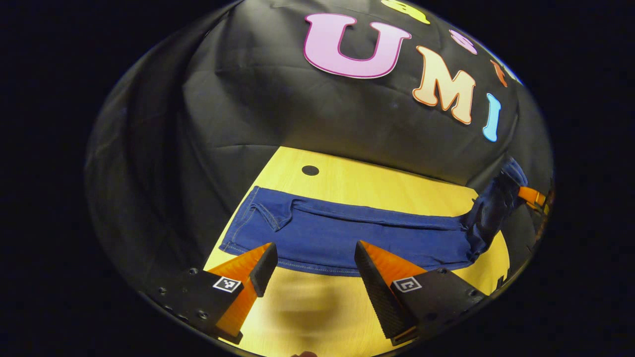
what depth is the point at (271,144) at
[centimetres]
Around 60.1cm

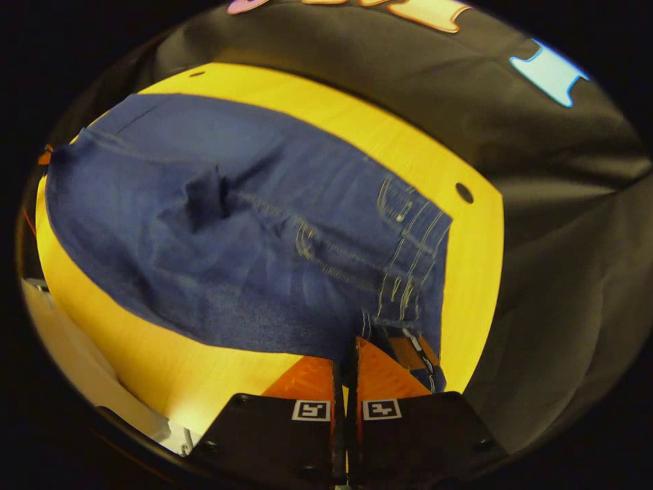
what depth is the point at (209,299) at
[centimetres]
Around 18.8cm

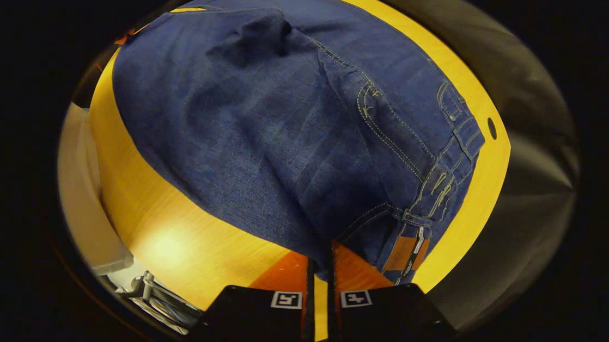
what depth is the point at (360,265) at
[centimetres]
Around 9.0cm

